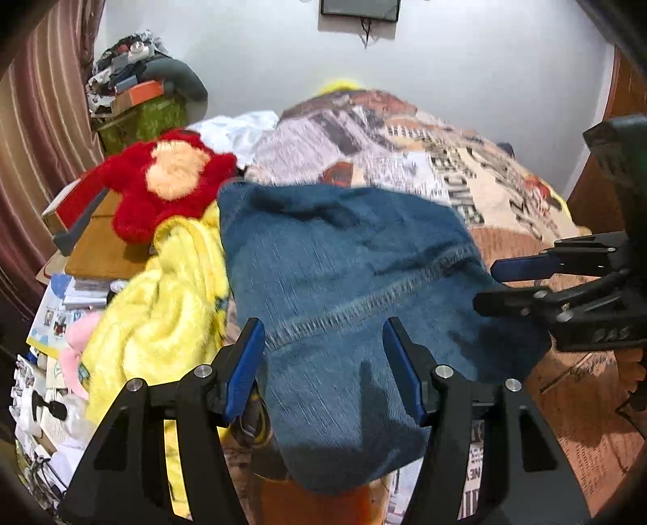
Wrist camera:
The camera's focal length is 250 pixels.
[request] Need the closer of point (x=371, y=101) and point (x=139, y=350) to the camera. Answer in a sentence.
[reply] Out of point (x=371, y=101) and point (x=139, y=350), closest to the camera is point (x=139, y=350).
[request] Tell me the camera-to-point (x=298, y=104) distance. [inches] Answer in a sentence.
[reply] In this image, the depth of point (x=298, y=104) is roughly 23.6 in.
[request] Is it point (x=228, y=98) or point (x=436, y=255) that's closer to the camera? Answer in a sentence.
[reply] Out of point (x=228, y=98) and point (x=436, y=255), closest to the camera is point (x=436, y=255).
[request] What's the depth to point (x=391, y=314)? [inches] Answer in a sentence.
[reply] The camera is separated from point (x=391, y=314) by 7.2 in.
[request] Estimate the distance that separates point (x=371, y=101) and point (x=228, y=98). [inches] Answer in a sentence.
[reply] From point (x=371, y=101) to point (x=228, y=98) it is 44.0 in.
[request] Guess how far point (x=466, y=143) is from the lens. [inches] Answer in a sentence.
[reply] In camera coordinates, point (x=466, y=143) has a depth of 21.9 in.
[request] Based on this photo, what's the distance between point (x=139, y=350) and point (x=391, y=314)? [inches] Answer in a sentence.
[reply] Taking depth into account, point (x=139, y=350) and point (x=391, y=314) are 8.2 in apart.
